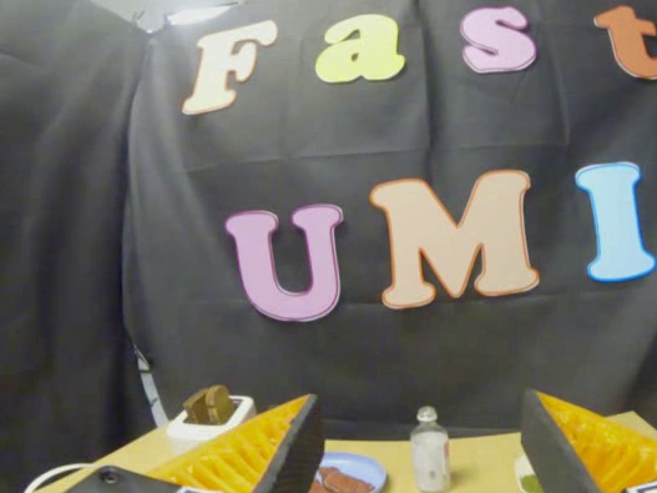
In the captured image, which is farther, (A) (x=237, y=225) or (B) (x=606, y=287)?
(A) (x=237, y=225)

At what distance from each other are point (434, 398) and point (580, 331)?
39.8 centimetres

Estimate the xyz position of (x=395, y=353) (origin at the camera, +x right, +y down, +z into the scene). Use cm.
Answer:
(15.2, 29.4, 93.6)

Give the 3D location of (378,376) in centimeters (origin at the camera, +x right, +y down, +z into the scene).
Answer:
(10.9, 36.2, 94.6)

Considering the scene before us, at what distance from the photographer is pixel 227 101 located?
3.622ft

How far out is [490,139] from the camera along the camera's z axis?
0.91 m

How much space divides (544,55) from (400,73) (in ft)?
1.31

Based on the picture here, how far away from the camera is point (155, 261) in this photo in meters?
1.14

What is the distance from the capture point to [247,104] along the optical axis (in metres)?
1.09

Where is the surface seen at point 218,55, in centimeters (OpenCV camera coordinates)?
(-38.1, -67.2, 113.2)

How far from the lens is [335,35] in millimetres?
1043

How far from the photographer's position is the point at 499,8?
3.019 feet

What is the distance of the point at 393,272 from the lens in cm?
94.7

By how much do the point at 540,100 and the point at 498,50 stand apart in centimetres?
21.1

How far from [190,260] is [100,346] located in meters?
0.43

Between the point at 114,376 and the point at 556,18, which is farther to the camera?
the point at 114,376

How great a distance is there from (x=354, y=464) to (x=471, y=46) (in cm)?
118.7

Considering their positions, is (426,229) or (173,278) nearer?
(426,229)

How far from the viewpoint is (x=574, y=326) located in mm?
805

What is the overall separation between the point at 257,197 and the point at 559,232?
0.76 meters

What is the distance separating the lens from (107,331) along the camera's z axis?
3.589 feet
